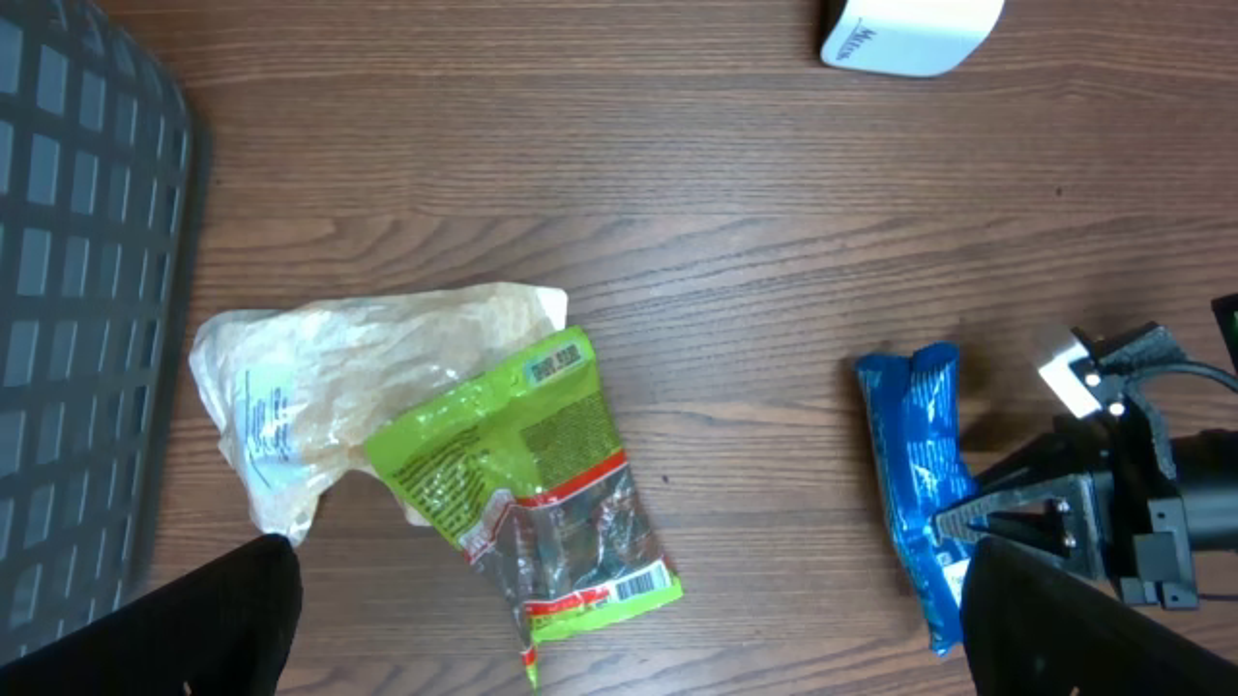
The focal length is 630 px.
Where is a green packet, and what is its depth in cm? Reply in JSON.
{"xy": [500, 457], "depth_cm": 37.0}
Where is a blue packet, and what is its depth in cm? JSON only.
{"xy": [910, 385], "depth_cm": 35.9}
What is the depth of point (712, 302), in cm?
40.8
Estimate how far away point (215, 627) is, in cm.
7.6
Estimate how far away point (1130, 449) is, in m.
0.312
